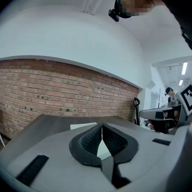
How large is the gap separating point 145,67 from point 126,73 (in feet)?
2.798

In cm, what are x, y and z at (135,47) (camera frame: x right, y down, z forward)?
(100.2, -129.6, 100.3)

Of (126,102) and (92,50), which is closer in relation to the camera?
(92,50)

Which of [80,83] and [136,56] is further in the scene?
[136,56]

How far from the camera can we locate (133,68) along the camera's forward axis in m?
0.941

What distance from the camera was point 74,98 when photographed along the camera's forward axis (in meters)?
0.719

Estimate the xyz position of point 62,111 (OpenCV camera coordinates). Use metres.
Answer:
(-0.433, 0.194, 0.670)

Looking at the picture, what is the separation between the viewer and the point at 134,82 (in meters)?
0.967

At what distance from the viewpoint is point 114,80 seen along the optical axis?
943 mm

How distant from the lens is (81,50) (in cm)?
58.2

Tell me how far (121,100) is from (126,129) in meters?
1.048

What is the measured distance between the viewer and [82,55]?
23.30 inches

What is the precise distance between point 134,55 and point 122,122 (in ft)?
4.787

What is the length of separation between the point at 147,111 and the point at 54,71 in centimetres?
90.7

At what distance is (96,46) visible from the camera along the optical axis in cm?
64.2

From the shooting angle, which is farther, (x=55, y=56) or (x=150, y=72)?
(x=150, y=72)

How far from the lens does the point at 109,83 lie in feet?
2.963
